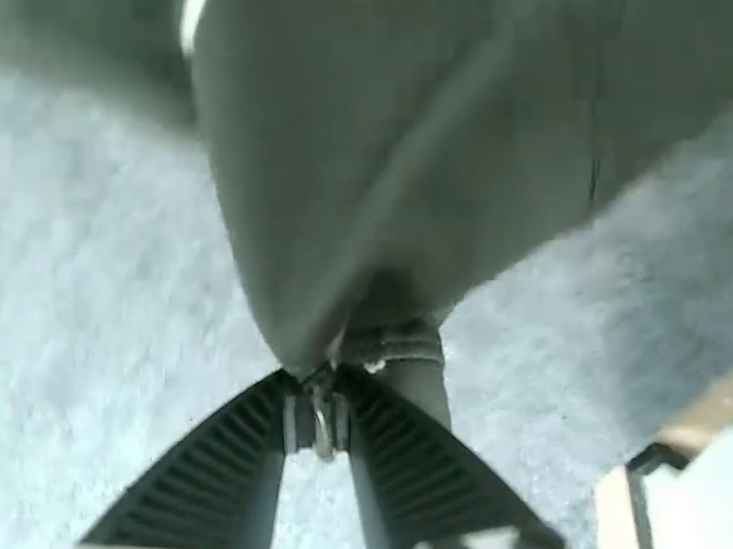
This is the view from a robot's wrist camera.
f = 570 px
Operator: From this vantage point, how far off is the surface at (533, 435) (centimeters)? A rough figure will do.
Robot: 21 cm
Operator: Depth estimate for the surface at (172, 202), please. Measure in centimeters. A rough figure will do.
Robot: 19 cm
Operator: Who's closer to the camera, the surface at (655, 483) or the surface at (614, 153)?
Robot: The surface at (614, 153)
Operator: Say how far the surface at (172, 202) is from the surface at (533, 435). Measure in centimeters. A rough figure will do.
Robot: 15 cm
Operator: How far from the camera would you say the surface at (612, 189) is (centimeters)? A rough figure will do.
Robot: 17 cm
